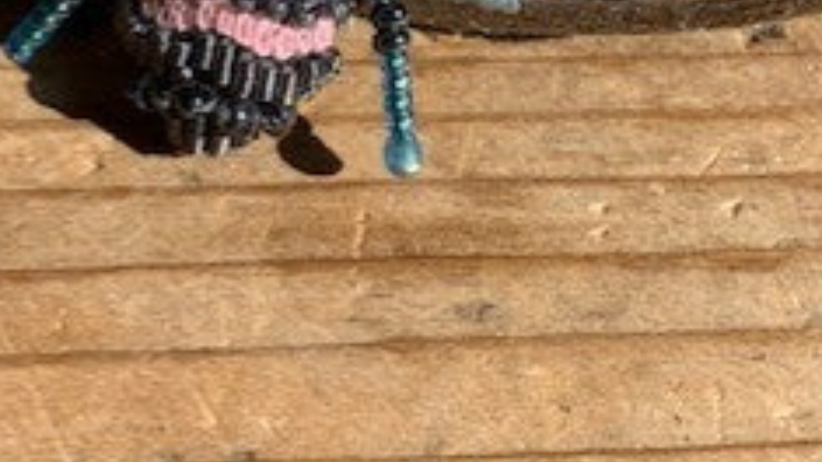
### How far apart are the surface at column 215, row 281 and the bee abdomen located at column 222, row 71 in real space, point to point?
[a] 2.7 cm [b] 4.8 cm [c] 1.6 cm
[c] 1.6 cm

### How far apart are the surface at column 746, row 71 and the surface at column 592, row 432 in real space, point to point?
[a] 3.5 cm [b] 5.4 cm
[a] 3.5 cm

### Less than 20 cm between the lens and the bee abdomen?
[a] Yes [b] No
[b] No

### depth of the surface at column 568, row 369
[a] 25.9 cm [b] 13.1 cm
[a] 25.9 cm

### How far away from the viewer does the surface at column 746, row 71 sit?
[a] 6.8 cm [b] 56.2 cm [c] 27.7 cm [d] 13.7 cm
[c] 27.7 cm

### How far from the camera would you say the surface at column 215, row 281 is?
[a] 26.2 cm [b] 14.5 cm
[a] 26.2 cm

